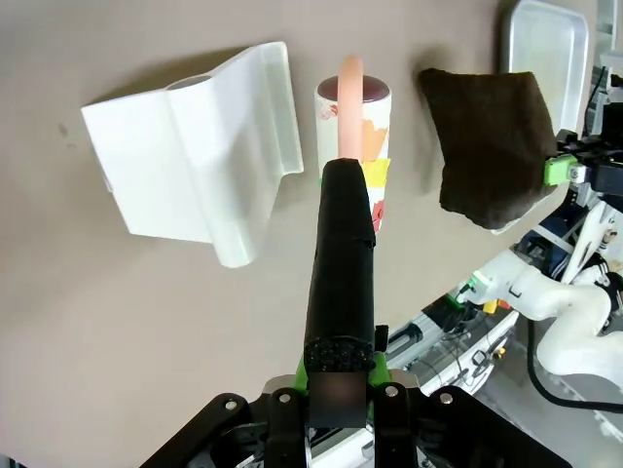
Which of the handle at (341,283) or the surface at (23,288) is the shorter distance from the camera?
The handle at (341,283)
